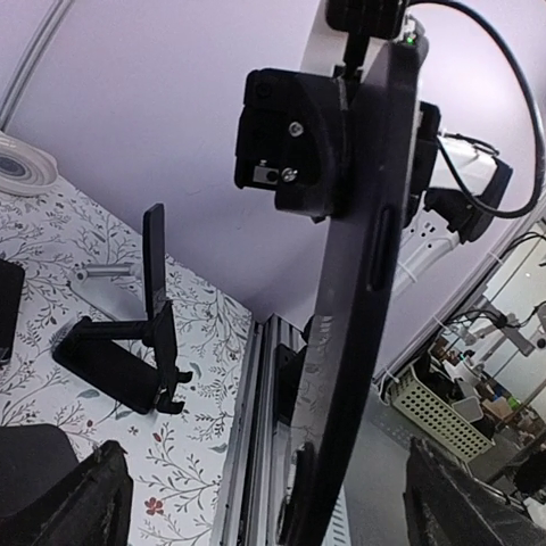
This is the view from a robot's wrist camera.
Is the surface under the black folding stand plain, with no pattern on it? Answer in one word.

No

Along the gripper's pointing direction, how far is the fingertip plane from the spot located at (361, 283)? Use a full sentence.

The gripper's remaining advance to be level with the spot located at (361, 283) is 0.7 cm.

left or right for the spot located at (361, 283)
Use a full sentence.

In the photo, the spot located at (361, 283) is found to the right of the gripper.

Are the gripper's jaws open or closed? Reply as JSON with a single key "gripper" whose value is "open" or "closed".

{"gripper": "open"}

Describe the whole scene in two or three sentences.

A white surface with a floral print holds a black folding stand and a few other dark items, with a pale wall behind it. A tall, thin black slab with a block-shaped attachment and a cable rises through the middle of the view. On the right, white robot-like equipment and a pale perforated basket full of assorted items can be seen.

